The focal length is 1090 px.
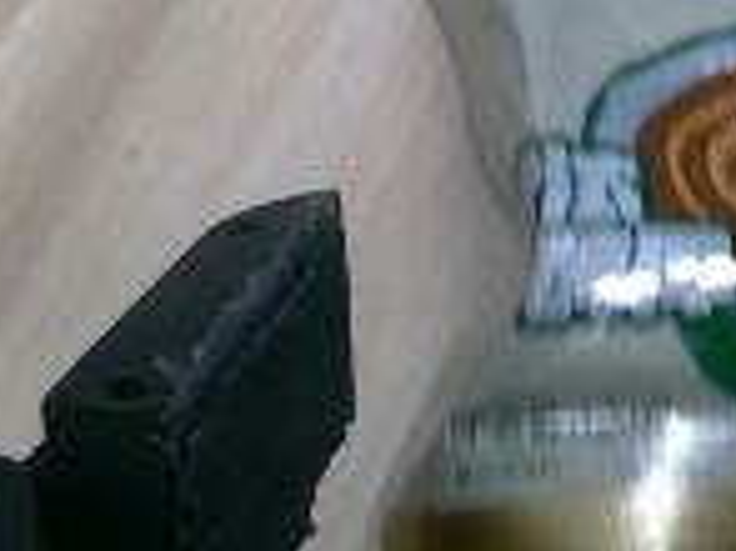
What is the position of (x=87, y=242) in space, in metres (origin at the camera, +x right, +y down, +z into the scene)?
(-0.034, -0.004, 0.147)

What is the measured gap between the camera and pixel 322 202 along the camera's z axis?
3.78 inches

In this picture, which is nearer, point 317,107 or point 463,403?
point 463,403

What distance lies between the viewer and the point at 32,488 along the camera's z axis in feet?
0.24

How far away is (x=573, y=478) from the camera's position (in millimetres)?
116

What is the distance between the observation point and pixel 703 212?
117 mm

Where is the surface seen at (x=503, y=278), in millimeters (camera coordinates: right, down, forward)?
(17, 0, 137)

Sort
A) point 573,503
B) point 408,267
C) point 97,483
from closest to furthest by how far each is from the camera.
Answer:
1. point 97,483
2. point 573,503
3. point 408,267

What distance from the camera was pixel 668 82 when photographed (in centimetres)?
12.3

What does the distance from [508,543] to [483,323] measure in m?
0.03

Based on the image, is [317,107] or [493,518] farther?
[317,107]

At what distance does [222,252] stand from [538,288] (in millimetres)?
41

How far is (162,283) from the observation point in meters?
0.09

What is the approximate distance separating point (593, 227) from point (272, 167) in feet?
0.16

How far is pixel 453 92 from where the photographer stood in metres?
0.15

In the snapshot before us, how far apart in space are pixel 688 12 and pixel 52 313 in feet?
0.28

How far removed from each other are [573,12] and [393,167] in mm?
33

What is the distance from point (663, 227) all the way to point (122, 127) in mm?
74

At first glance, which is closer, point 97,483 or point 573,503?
point 97,483

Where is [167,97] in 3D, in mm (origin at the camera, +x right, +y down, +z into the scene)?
(-26, -24, 153)

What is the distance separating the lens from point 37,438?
139 mm

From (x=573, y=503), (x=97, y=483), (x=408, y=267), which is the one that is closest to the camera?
(x=97, y=483)

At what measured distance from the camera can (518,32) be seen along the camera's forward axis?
0.406 ft
